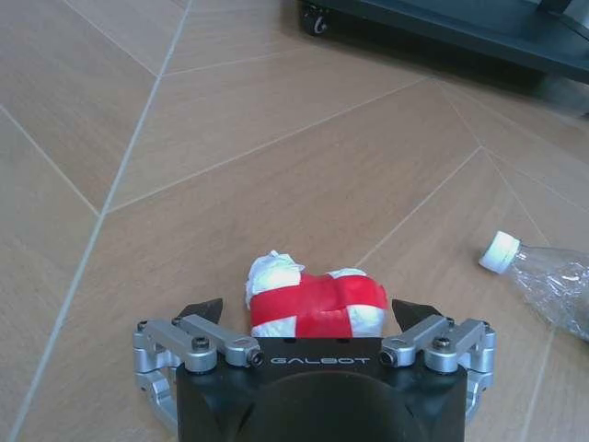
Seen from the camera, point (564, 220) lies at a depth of 0.394 metres.
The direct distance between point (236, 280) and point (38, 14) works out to 0.391 metres.
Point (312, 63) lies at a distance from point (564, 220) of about 0.361 metres.
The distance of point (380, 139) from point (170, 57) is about 0.253 metres.
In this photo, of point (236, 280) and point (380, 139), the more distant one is point (380, 139).
